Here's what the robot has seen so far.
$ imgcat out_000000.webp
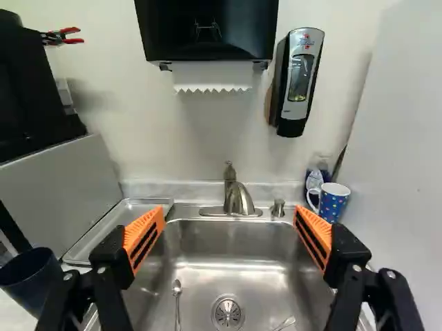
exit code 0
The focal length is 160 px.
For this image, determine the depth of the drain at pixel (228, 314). Around 552mm.
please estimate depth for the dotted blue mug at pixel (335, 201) 551mm or so.
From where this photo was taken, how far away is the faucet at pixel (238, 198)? 448mm, roughly.
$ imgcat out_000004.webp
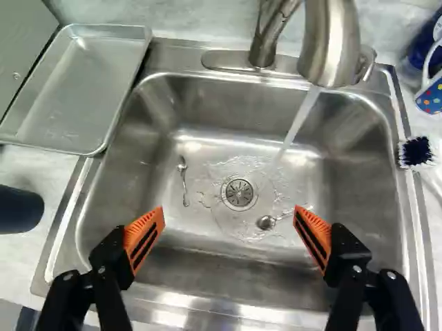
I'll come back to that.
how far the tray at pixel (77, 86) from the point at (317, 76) They're about 469mm apart.
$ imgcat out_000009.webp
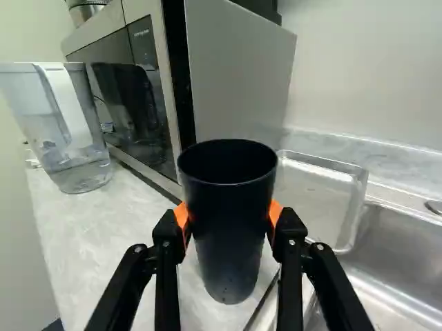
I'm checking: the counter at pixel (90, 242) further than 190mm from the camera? yes
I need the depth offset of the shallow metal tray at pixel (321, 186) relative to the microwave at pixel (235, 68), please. It's 122mm deeper.
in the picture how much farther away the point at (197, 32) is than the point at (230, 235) Looks like 78mm.
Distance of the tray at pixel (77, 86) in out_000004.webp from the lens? That's 351mm.
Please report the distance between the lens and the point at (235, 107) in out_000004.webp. 421mm or so.
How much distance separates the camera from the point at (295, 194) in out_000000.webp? 727mm or so.
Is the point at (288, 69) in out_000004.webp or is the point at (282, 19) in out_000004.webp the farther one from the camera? My answer is the point at (288, 69) in out_000004.webp.
